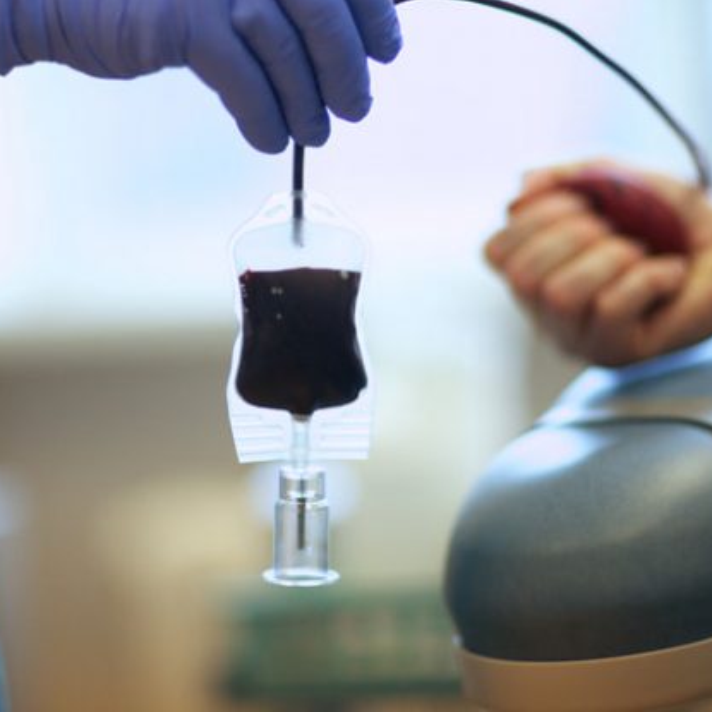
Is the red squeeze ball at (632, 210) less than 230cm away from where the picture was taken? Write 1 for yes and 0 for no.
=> 1
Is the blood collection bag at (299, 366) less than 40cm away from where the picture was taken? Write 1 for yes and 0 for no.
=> 0
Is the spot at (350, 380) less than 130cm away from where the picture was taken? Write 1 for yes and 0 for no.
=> 1
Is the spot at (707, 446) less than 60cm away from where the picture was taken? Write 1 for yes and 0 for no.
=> 0
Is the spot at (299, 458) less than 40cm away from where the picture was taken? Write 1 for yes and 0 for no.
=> 0
